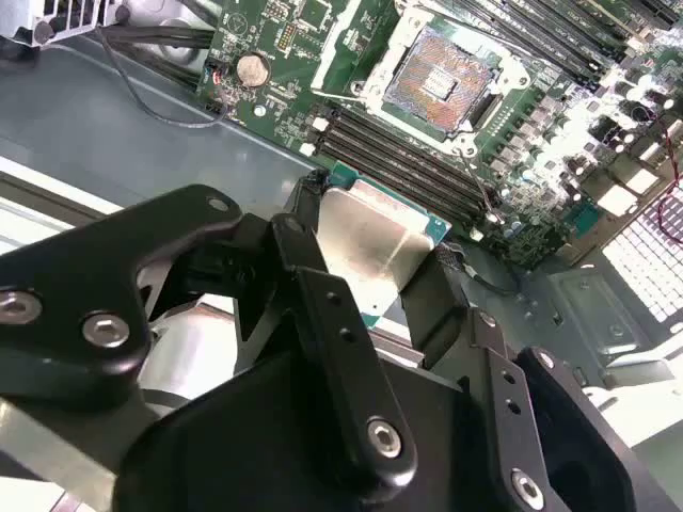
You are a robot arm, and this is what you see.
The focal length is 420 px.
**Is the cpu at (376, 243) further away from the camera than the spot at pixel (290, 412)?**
Yes

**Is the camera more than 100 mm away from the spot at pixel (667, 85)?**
Yes

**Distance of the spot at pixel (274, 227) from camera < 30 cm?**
Yes

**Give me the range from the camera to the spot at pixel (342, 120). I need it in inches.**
11.6 in

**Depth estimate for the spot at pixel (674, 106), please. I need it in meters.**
0.280 m

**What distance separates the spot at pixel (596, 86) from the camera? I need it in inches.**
10.4 in

